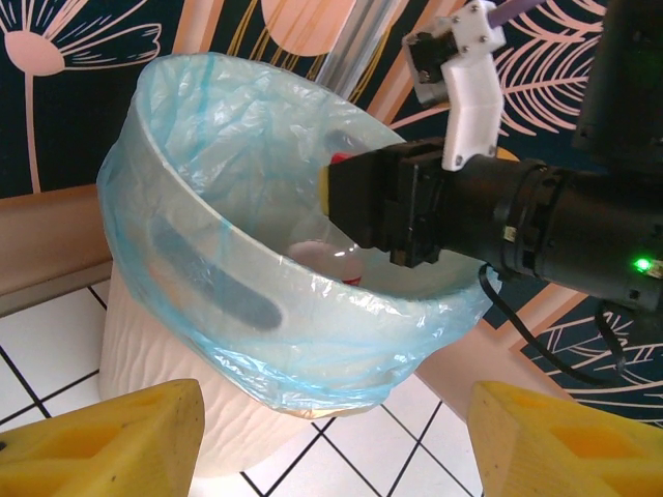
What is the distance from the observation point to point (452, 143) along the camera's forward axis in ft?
0.685

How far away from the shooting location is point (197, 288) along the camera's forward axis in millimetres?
202

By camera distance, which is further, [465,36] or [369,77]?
[369,77]

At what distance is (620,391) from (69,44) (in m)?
0.711

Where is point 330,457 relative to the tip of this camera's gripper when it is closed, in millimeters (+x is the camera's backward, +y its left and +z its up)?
(-362, 0, -197)

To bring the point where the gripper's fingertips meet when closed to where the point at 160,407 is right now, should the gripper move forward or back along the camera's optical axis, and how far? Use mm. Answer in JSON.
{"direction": "back", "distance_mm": 18}

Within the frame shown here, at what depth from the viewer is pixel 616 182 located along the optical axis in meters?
0.178

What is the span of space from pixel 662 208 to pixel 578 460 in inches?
5.88

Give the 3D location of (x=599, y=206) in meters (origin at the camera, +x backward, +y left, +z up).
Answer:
(-0.175, -0.116, 0.019)

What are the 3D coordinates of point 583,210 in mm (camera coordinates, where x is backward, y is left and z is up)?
(-178, -111, 18)

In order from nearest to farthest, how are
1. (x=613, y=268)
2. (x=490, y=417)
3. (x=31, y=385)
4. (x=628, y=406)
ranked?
(x=490, y=417) → (x=613, y=268) → (x=31, y=385) → (x=628, y=406)

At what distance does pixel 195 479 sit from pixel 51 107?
34.9 centimetres

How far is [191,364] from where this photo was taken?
24.2 cm

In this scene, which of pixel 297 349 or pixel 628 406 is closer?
pixel 297 349

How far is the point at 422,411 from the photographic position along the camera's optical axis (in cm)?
56.7

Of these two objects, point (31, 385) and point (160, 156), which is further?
point (31, 385)

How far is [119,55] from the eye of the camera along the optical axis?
347mm

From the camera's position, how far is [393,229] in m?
0.221

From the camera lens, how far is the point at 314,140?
39.3 cm

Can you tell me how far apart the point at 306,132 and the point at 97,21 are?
18.6 centimetres

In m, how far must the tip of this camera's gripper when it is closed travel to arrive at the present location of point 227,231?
0.106

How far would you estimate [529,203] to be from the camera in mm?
192

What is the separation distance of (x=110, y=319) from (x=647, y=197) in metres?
0.329

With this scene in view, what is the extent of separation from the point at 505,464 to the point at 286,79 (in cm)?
35.4

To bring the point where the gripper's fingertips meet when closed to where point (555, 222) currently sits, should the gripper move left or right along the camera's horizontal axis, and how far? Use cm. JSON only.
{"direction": "right", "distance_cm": 10.1}

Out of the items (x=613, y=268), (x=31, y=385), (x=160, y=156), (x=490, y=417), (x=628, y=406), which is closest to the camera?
(x=490, y=417)

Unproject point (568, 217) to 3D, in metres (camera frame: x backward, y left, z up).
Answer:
(-0.181, -0.106, 0.015)
